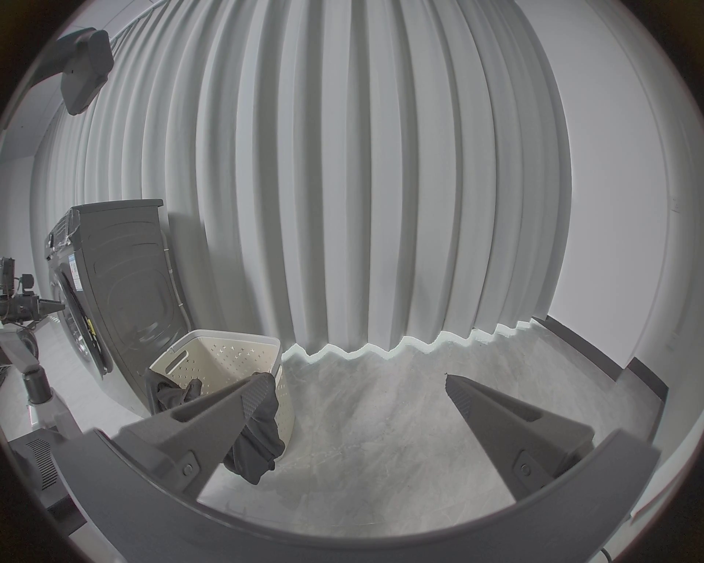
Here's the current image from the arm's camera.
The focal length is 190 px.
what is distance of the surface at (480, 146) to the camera 67.6 cm
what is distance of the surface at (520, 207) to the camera 75.8 cm
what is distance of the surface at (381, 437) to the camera 54.5 cm
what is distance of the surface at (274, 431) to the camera 34.5 cm
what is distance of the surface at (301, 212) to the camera 72.2 cm
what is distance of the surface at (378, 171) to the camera 73.1 cm
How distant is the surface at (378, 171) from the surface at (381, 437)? 102.2 cm
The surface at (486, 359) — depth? 85.4 cm
